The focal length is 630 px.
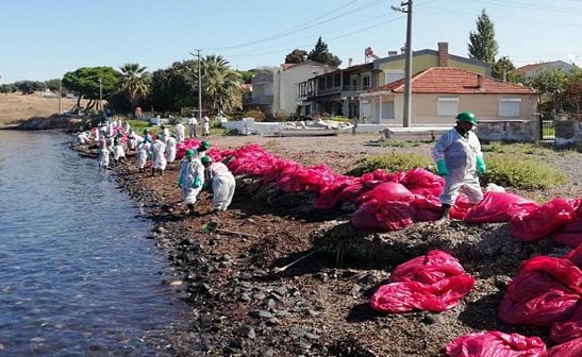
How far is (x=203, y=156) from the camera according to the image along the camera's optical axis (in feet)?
50.1

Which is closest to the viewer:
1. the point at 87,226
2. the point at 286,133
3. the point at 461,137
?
the point at 461,137

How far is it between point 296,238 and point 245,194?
566 cm

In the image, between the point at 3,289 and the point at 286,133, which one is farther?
the point at 286,133

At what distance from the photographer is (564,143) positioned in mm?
21210

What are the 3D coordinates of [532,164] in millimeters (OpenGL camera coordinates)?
(5431, 323, -14169)

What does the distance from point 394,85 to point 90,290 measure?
32788 millimetres

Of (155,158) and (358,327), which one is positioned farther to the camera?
(155,158)

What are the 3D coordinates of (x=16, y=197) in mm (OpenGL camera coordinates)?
(-9131, -620, -21017)

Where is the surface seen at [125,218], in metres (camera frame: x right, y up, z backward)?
(-4.28, -1.03, -16.29)

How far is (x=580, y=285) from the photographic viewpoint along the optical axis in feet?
21.2

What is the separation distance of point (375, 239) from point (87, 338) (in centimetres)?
416

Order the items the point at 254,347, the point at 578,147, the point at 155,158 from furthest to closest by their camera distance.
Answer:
the point at 155,158 → the point at 578,147 → the point at 254,347

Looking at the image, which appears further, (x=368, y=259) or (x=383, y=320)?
(x=368, y=259)

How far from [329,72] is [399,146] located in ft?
106

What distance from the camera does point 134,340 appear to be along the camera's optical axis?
7.41 meters

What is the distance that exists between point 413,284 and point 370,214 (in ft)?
7.38

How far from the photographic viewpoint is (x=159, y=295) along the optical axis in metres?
9.27

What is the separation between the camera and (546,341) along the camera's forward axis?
6.05 m

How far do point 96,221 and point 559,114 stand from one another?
25.1m

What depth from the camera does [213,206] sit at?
14.9m

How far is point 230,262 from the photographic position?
1063 cm

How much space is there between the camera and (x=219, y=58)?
66.9m
